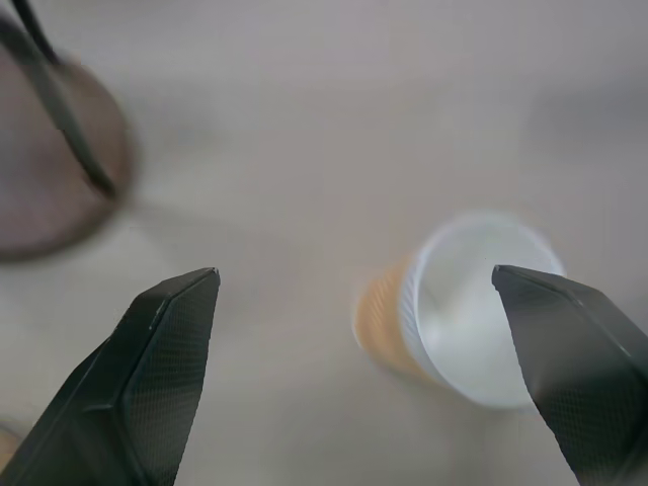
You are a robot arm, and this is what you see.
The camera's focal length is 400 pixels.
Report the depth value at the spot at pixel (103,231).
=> 19.7 cm.
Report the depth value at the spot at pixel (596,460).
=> 6.7 cm.
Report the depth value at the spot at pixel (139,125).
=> 21.7 cm.
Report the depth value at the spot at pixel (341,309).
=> 22.7 cm.
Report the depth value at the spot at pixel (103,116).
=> 21.0 cm.
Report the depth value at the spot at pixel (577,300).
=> 7.4 cm.
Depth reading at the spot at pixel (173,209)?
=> 21.3 cm.
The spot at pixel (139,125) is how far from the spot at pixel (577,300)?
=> 21.9 cm.
